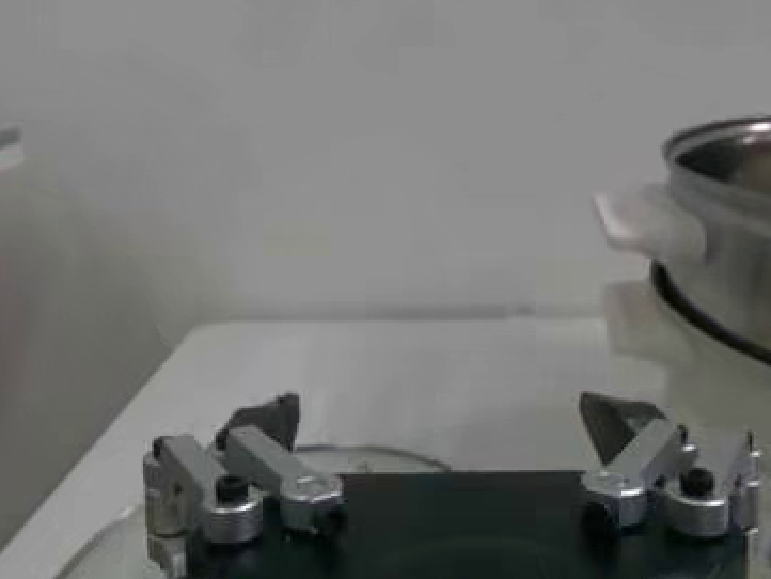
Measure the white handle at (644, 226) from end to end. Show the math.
True size ≈ 4.2 cm
Edges: (605, 232), (696, 219)
Size in pixels = √((696 - 605)² + (232 - 219)²) = 92 px
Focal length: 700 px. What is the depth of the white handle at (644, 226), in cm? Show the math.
Depth = focal length · true size / size in pixels = 700 · 4.2 / 92 = 32.0 cm
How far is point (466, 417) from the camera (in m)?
0.54
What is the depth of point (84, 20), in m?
0.66
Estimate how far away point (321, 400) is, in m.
0.58
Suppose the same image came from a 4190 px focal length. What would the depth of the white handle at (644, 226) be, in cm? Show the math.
Depth = focal length · true size / size in pixels = 4190 · 4.2 / 92 = 191.3 cm
